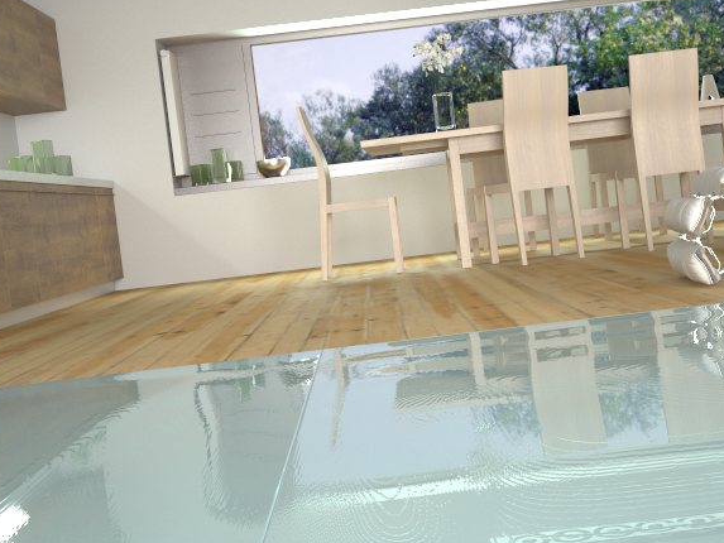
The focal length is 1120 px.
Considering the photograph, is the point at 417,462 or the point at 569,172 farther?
the point at 569,172

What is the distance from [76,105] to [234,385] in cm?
589

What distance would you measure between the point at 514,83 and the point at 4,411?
366 cm

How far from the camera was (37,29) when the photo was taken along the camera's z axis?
25.1ft

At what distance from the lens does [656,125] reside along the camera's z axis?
5.81 meters

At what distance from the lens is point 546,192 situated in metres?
6.31

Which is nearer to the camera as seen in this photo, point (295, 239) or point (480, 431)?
point (480, 431)

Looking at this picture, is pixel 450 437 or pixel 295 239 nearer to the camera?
pixel 450 437

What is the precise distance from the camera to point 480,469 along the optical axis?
1.64m

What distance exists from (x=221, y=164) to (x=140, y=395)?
5.60 meters

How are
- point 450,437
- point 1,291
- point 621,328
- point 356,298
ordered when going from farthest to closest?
point 1,291 > point 356,298 > point 621,328 > point 450,437

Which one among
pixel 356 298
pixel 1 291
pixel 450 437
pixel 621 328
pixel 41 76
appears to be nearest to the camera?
pixel 450 437

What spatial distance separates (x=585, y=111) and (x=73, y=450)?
6068 millimetres

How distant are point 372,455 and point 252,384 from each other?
976 millimetres

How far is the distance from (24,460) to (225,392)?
2.09ft

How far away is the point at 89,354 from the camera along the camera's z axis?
155 inches

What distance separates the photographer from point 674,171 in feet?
19.1

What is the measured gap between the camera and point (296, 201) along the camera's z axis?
8.21m

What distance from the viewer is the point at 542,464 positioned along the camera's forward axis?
1.62m

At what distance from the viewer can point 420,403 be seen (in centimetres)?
222

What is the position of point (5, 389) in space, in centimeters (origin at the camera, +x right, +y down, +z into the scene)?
(-102, 34, 322)

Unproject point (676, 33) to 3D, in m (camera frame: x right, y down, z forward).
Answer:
(2.42, -1.83, 8.55)

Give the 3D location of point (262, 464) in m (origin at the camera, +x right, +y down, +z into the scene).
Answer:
(-0.16, 0.32, 1.85)
